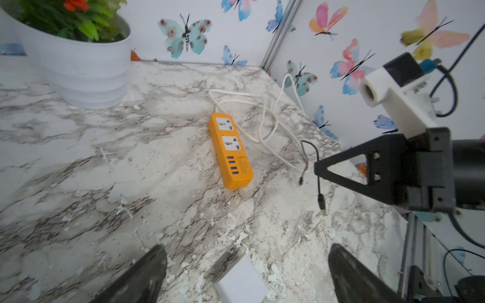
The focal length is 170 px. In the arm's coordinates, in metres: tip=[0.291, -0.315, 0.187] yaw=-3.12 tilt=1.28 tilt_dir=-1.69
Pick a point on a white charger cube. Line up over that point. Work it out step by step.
White charger cube: at (241, 284)
Where the gripper would land: (187, 294)
Error right in the image ~ 0.058 m
Error up in the image ~ 0.010 m
Image right, in the arm's axes = (cos(yaw), sin(yaw)) = (cos(-3.12), sin(-3.12)) = (-1.000, -0.022)
Image up, in the arm's axes = (-sin(yaw), cos(yaw)) = (0.022, -1.000)
Move = error right * image right + error up * image up = 0.058 * (-1.000, -0.022) + 0.010 * (0.022, -1.000) = (-0.058, -0.011) m
New position = tip + move = (0.291, -0.315) + (-0.058, -0.011) = (0.233, -0.326) m
Length of the move = sqrt((-0.058)**2 + (-0.011)**2) = 0.059 m
Lined up already (within 0.02 m)? 0.059 >= 0.02, so no
